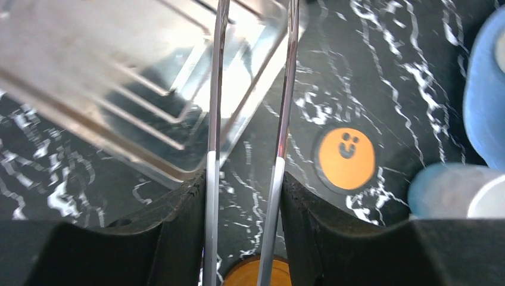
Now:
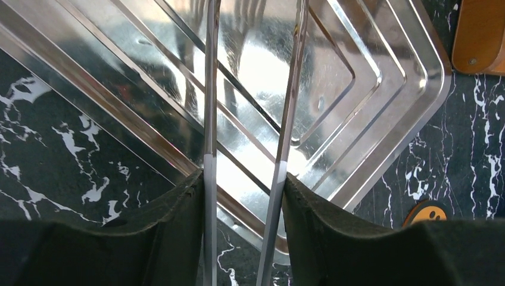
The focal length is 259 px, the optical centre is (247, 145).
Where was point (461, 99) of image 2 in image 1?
[339, 19]
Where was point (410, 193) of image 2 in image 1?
[310, 119]
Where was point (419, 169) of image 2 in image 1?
[312, 94]
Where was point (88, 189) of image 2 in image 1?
[39, 148]
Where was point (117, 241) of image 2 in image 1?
on the gripper
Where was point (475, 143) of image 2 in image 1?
[379, 56]
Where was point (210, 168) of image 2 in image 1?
moved
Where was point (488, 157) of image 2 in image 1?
[405, 66]
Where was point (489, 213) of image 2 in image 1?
[437, 127]
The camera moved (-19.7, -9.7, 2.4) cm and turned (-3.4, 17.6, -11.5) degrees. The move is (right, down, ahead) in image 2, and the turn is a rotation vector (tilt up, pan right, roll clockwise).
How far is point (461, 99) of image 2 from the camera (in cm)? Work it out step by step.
Same point in image 1: (339, 19)
Lens distortion: small
Corrected for the turn = (339, 19) rotated by (3.4, -17.6, 11.5) degrees = (281, 22)
Disparity in x = 281 - 461 = -180 px
Pixels from centre = 281 - 247 = 34 px
Depth = (focal length * move right - pixels from centre * move ahead) / disparity = (259 * (-19.7) - 34 * 2.4) / (-180) = (-5102.3 - 81.6) / (-180) = -5183.9 / (-180) = 28.8 cm
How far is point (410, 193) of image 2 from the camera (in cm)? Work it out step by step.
Same point in image 1: (310, 119)
Lens distortion: small
Corrected for the turn = (310, 119) rotated by (3.4, -17.6, 11.5) degrees = (235, 109)
Disparity in x = 235 - 410 = -175 px
Pixels from centre = 235 - 247 = -12 px
Depth = (focal length * move right - pixels from centre * move ahead) / disparity = (259 * (-19.7) - (-12) * 2.4) / (-175) = (-5102.3 - (-28.8)) / (-175) = -5073.5 / (-175) = 29.0 cm
